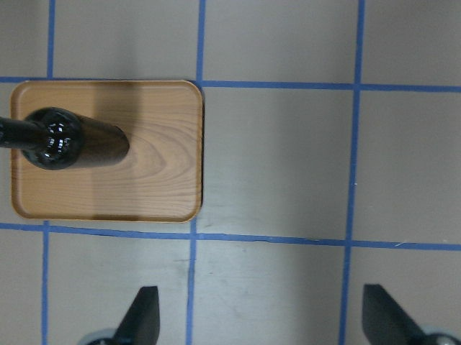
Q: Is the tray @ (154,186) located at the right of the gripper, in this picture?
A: no
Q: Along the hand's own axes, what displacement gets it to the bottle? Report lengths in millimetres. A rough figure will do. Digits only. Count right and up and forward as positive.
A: [-199, 73, 201]
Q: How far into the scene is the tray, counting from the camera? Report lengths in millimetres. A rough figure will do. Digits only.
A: 528
